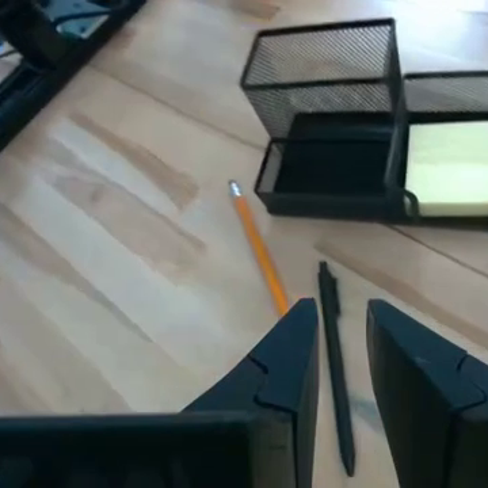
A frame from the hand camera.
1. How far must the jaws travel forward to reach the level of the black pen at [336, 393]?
5.7 in.
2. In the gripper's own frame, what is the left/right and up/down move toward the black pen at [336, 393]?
Right: 0.3 in, then down: 5.6 in.
